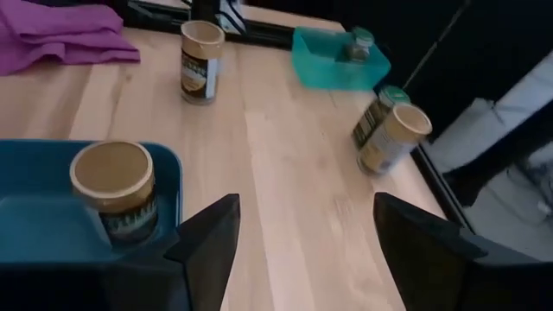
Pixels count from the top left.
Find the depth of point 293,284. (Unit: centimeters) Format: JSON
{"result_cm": 31.5}
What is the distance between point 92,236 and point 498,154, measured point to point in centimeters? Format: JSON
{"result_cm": 179.9}
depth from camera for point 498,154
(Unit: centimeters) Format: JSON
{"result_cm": 146.6}
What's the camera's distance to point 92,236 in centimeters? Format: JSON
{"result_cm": 28.7}
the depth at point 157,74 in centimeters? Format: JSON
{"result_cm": 46.9}
